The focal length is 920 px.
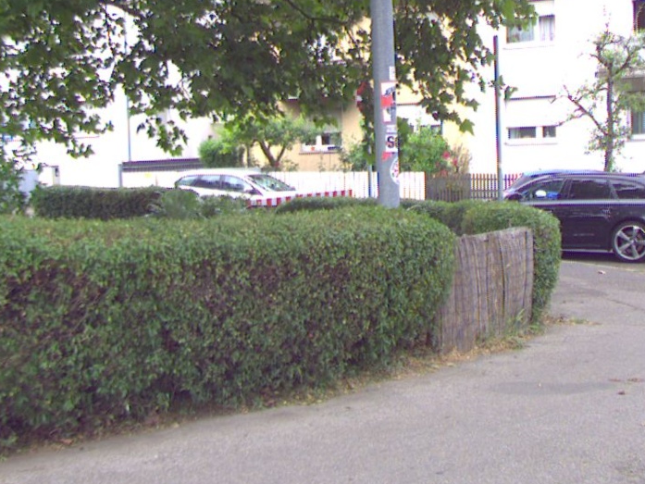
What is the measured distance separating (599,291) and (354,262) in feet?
19.1

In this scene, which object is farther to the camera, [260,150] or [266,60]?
[260,150]

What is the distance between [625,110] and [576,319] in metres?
19.6

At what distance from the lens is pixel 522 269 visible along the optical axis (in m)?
7.52

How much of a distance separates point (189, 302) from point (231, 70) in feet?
15.4

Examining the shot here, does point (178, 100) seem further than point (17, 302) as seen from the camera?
Yes

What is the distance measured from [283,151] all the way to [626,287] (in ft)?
73.3

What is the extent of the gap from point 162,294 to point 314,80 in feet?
23.2

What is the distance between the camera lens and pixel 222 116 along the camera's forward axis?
42.9 feet

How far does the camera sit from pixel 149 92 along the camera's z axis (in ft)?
38.5

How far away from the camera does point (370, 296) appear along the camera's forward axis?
5.71 meters

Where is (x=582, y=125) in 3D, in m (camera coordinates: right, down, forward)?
(7.71, -3.33, 27.20)

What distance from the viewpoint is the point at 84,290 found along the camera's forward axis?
4319 mm

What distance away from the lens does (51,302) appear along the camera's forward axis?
166 inches

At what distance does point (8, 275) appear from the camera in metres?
4.02

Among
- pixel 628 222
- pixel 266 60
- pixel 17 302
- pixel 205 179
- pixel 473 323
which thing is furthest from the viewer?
pixel 205 179

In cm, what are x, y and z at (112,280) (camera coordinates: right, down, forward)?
(-100, 17, 438)

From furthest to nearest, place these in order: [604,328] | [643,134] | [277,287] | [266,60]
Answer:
[643,134], [266,60], [604,328], [277,287]

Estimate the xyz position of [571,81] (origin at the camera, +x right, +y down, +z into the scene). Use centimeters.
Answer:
(741, -461, 2721)

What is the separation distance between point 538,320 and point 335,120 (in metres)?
4.30

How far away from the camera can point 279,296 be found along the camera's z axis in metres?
5.13

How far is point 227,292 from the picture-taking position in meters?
4.88

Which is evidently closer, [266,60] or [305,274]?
[305,274]
